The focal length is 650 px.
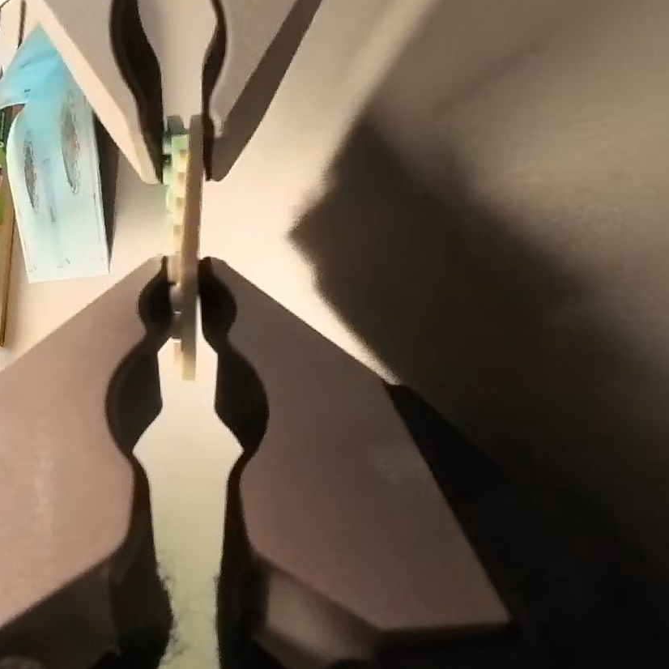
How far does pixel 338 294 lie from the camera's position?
0.448 feet

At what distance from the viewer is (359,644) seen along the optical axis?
6.7 centimetres

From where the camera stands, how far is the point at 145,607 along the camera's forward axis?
19.9 cm

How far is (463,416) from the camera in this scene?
10.9 centimetres

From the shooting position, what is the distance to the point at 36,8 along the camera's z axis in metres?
0.109

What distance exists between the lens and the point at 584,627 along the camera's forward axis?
72mm

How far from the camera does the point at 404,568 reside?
0.241 feet

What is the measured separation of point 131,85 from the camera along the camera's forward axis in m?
0.118
